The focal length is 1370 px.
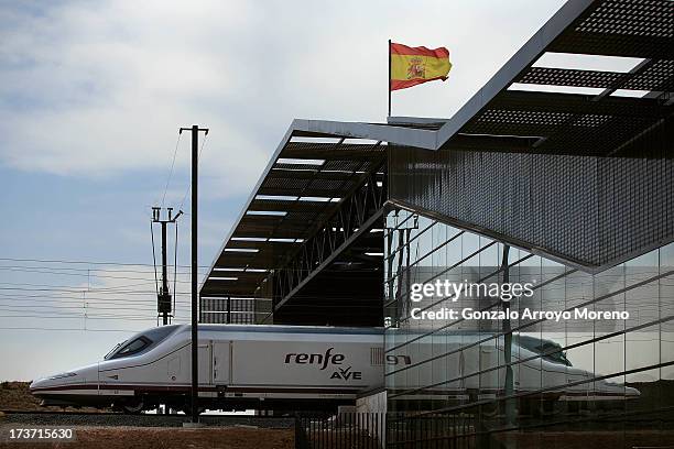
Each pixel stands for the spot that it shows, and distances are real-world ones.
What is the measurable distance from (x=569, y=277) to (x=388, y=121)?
13.9 meters

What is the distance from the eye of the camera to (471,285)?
29469 millimetres

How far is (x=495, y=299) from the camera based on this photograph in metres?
27.9

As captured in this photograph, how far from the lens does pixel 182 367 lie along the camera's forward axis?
150 feet

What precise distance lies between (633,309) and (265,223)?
2913 cm

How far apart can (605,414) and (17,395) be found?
4113cm

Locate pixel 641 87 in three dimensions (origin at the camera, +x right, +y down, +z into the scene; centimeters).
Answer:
(465, -209, 2092)

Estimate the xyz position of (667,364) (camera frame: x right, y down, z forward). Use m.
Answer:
(4.88, 2.07, 20.20)

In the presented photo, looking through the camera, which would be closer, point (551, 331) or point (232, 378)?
point (551, 331)

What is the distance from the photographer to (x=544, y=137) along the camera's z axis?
79.4ft

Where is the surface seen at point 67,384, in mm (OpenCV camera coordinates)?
(-8900, 5297, 45312)

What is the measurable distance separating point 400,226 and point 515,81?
578 inches

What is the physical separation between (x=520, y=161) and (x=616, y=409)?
615 centimetres

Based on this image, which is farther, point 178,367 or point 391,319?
point 178,367

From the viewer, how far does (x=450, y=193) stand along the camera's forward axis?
30.7m

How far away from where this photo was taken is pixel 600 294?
22.7 m

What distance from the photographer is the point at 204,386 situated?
151 ft

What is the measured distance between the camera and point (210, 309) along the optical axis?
219ft

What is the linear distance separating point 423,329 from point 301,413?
1420 cm

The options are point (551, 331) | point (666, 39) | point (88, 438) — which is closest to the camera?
point (666, 39)

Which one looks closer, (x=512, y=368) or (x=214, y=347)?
(x=512, y=368)

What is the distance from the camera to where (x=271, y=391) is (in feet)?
153

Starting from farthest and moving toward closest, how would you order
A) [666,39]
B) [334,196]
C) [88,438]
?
[334,196] > [88,438] > [666,39]
